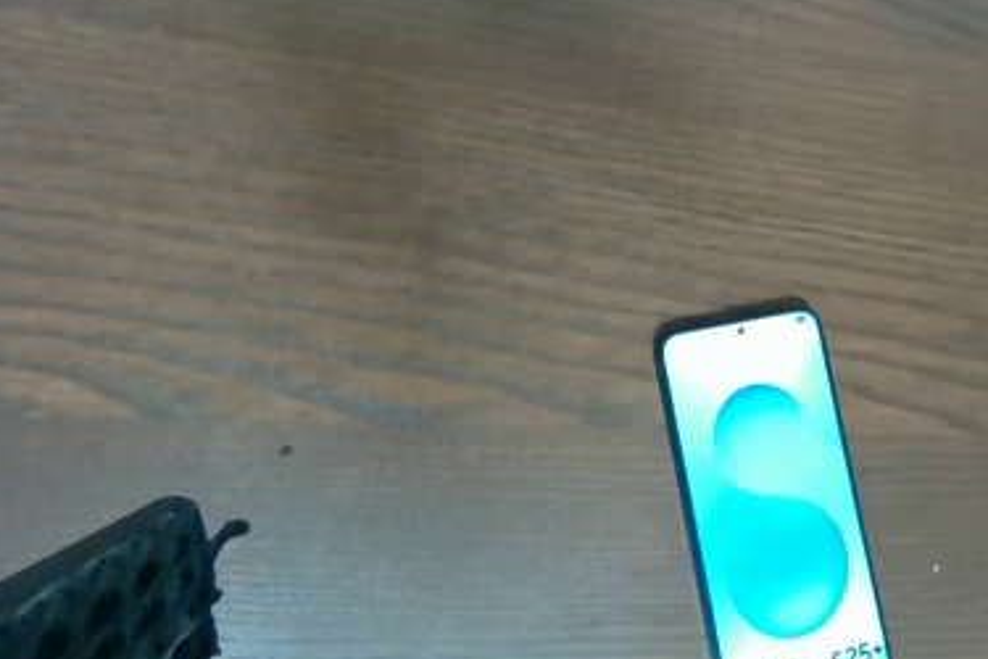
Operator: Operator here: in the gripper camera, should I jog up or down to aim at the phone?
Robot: Down.
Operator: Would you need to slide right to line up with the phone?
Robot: Yes.
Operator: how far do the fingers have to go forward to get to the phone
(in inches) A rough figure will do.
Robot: 7 in.
